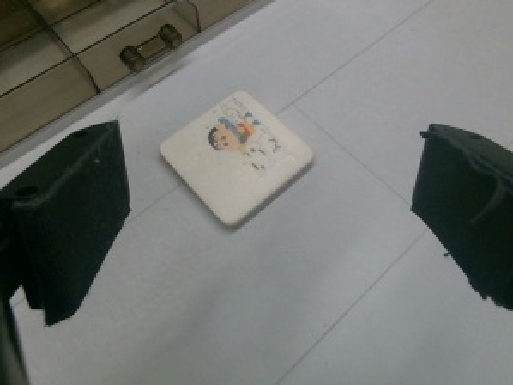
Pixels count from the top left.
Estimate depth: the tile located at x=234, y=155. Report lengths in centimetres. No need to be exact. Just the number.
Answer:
18
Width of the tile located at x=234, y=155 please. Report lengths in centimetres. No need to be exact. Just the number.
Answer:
6
